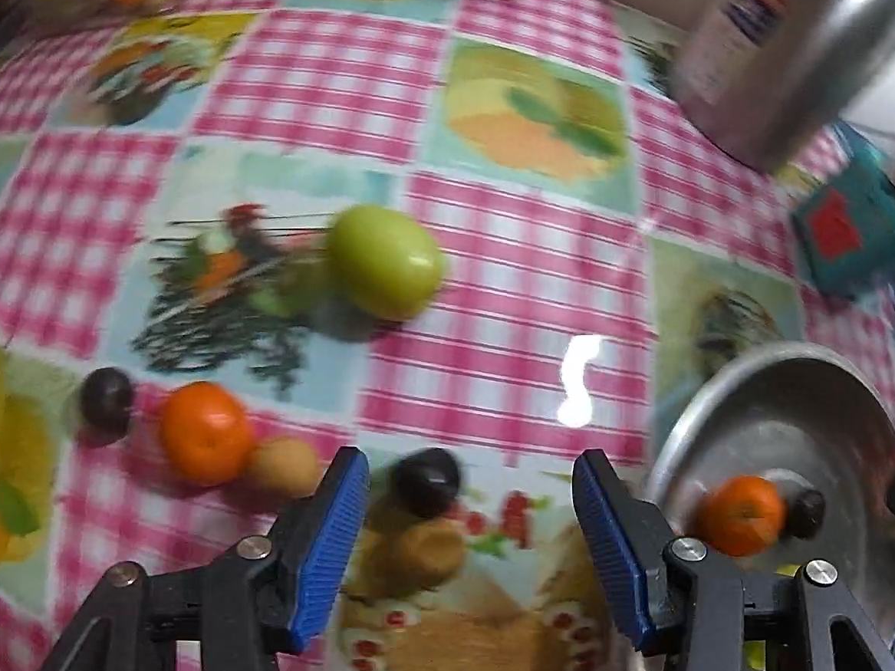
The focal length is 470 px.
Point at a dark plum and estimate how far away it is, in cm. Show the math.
Position in the image: (429, 481)
Opposite edges: (392, 497), (462, 470)
Size in the image = sqrt((462 - 392)**2 + (497 - 470)**2) = 75 px
True size ~ 2.5 cm
Depth = focal length * true size / size in the image = 470 * 2.5 / 75 = 15.7 cm
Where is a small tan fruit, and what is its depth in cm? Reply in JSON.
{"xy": [284, 465], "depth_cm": 14.0}
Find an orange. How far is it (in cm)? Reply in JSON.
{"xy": [205, 432], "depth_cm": 13.2}
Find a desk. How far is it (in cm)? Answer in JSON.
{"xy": [505, 284], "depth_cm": 20.1}
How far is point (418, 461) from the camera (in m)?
0.151
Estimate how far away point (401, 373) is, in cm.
18.0
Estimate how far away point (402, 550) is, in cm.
14.2
